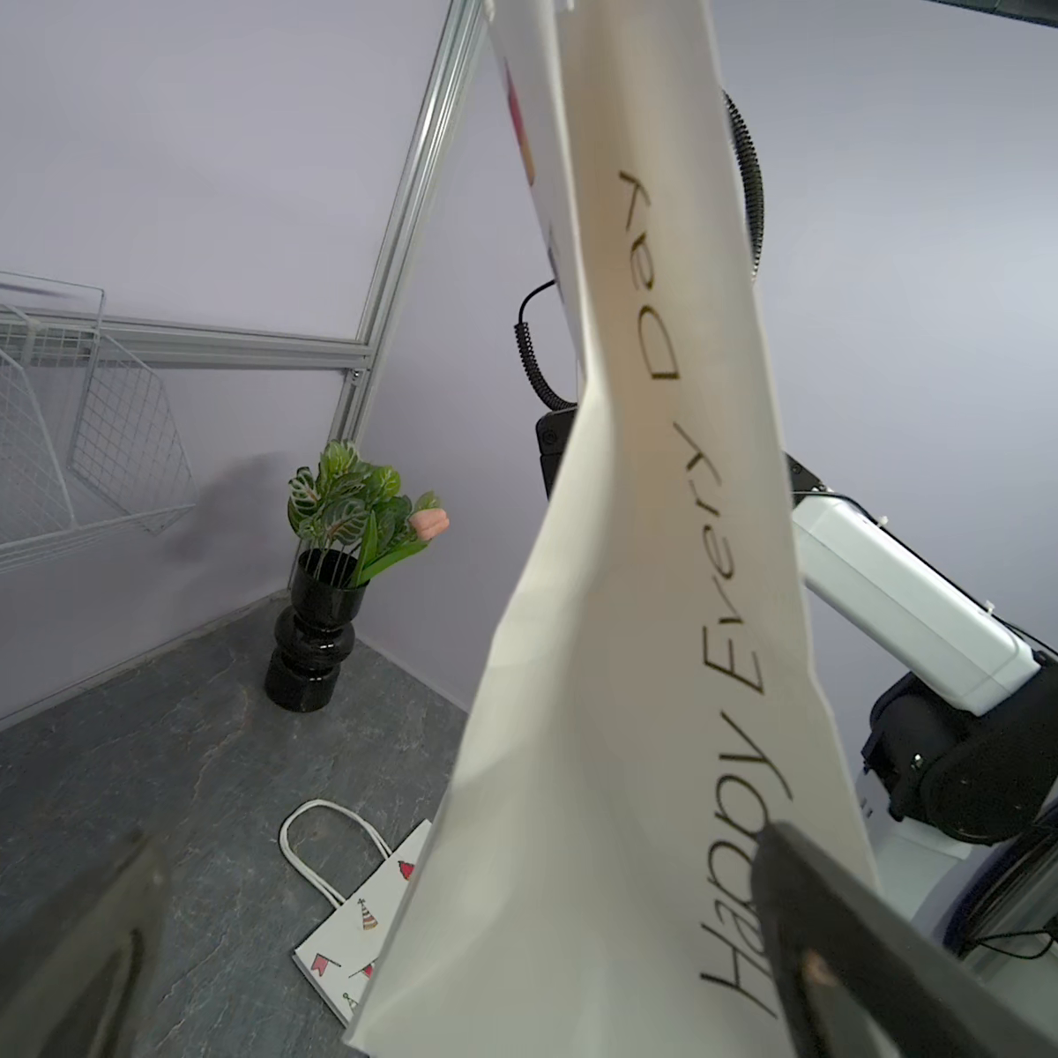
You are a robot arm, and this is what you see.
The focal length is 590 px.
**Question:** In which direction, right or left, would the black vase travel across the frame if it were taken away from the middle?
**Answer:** left

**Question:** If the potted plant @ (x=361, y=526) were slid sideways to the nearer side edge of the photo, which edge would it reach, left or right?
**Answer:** left

